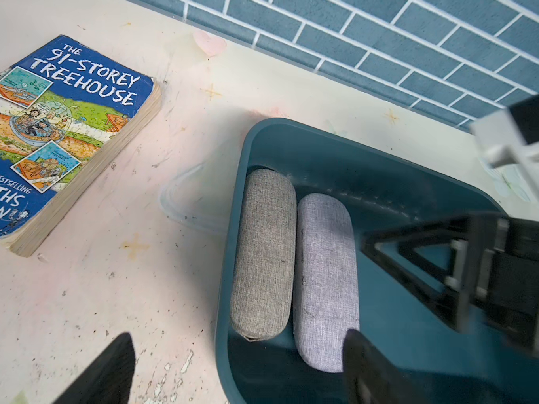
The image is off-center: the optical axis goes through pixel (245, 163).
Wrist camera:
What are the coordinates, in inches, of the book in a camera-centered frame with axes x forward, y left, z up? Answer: (8.8, 7.8, 0.7)
